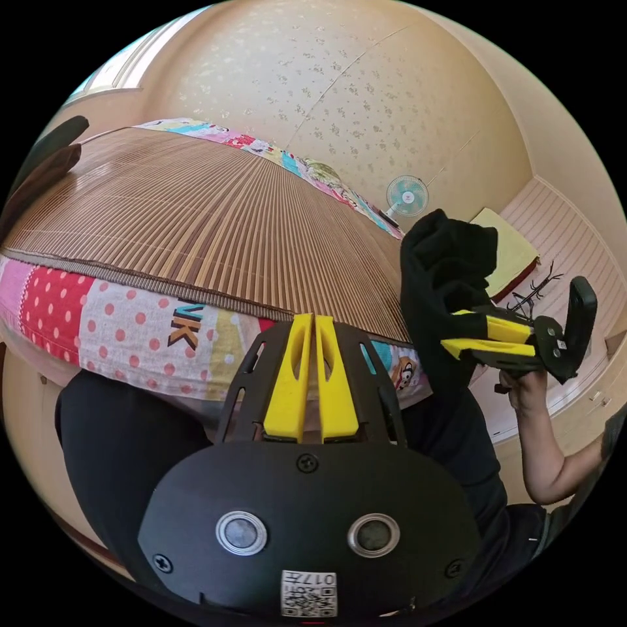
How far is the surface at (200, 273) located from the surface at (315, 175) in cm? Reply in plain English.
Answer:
I get 147 centimetres.
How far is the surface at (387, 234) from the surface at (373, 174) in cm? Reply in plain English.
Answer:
Somewhere around 106 centimetres.
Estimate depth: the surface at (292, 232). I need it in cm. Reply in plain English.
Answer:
Estimated at 40 centimetres.
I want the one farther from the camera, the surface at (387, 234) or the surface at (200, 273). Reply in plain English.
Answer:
Looks like the surface at (387, 234).
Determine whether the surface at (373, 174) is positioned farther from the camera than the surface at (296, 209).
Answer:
yes
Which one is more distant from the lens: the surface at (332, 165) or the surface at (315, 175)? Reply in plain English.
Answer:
The surface at (332, 165) is deeper.
